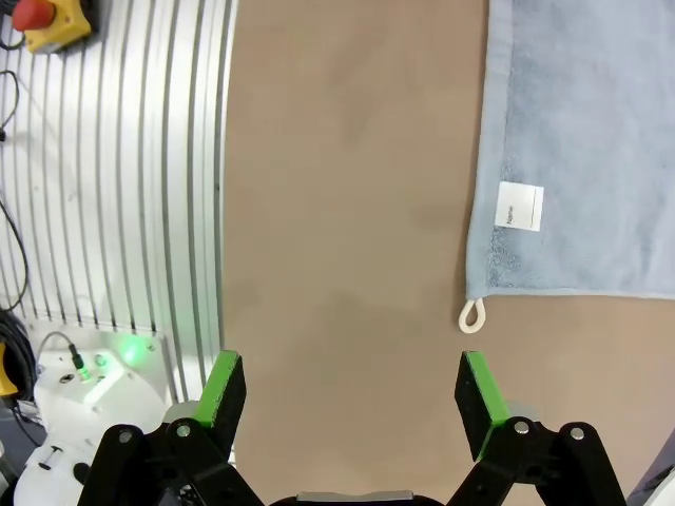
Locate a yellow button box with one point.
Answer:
(47, 21)

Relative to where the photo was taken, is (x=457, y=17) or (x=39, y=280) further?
(x=39, y=280)

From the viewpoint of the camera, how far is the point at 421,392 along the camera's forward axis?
0.30 meters

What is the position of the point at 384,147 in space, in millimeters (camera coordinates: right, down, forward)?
(29, -74, 240)

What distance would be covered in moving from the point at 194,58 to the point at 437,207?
0.29 m

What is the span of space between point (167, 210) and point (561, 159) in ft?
1.25

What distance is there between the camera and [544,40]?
0.21m

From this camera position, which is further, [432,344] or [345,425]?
[345,425]

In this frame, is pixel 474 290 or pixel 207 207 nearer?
pixel 474 290

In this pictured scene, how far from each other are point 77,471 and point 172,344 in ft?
0.67

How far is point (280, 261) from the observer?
10.34 inches

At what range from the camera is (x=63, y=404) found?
1.162 feet

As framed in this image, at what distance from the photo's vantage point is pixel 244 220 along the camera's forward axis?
9.96 inches

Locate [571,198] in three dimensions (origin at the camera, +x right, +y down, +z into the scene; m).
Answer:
(0.176, -0.048, 0.251)

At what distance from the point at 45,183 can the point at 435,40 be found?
45.8 cm

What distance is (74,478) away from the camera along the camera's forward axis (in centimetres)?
26.6

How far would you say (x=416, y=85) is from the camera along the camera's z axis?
228 millimetres

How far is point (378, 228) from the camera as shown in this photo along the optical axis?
257 mm
